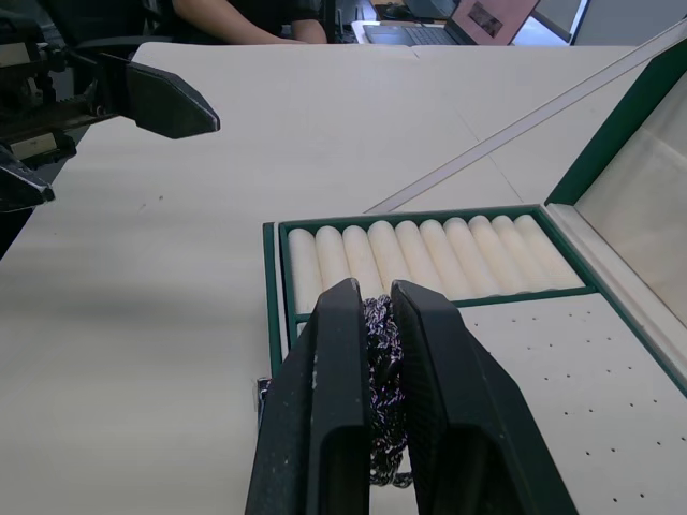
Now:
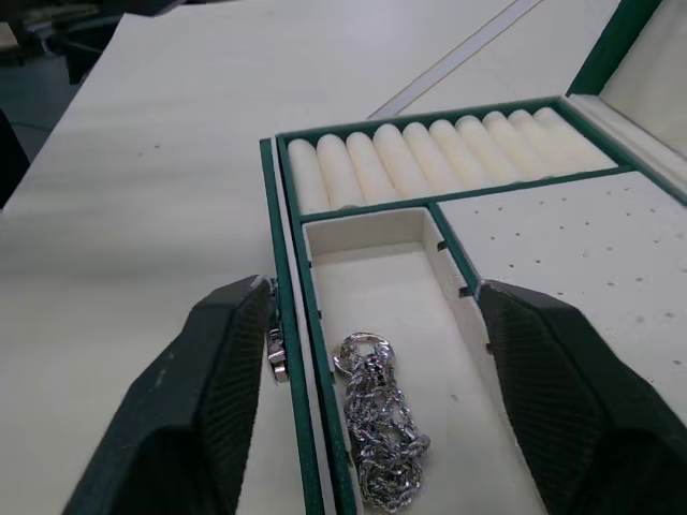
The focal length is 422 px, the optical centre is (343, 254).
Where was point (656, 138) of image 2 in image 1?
[620, 259]
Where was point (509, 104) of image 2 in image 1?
[493, 209]
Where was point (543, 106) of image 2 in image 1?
[524, 214]
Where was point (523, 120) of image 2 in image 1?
[504, 227]
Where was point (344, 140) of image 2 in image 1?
[341, 232]
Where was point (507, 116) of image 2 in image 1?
[490, 221]
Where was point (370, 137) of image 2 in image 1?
[365, 232]
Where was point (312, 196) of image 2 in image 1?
[308, 290]
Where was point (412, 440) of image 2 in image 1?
out of view
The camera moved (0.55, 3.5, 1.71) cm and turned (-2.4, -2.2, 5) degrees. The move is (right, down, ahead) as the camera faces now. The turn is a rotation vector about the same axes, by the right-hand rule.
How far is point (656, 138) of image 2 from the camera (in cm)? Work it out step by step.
Same point in image 1: (620, 259)
Lens distortion: small
With the camera's turn undone = (620, 259) rotated by (2.4, 2.2, -5) degrees = (643, 216)
Shift in y = 216 - 138 = 78 px
Pixels from centre = 216 - 254 = -38 px
Depth = (focal length × move down - pixels from centre × move ahead) / shift = (422 × 3.5 - (-38) × 1.71) / 78 = (1477 - (-64.98)) / 78 = 1541.98 / 78 = 19.8 cm
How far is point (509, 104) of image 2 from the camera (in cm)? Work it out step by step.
Same point in image 1: (493, 209)
Lens distortion: small
With the camera's turn undone = (493, 209) rotated by (2.4, 2.2, -5) degrees = (507, 176)
Shift in y = 176 - 104 = 72 px
Pixels from centre = 176 - 254 = -78 px
Depth = (focal length × move down - pixels from centre × move ahead) / shift = (422 × 3.5 - (-78) × 1.71) / 72 = (1477 - (-133.38)) / 72 = 1610.38 / 72 = 22.4 cm
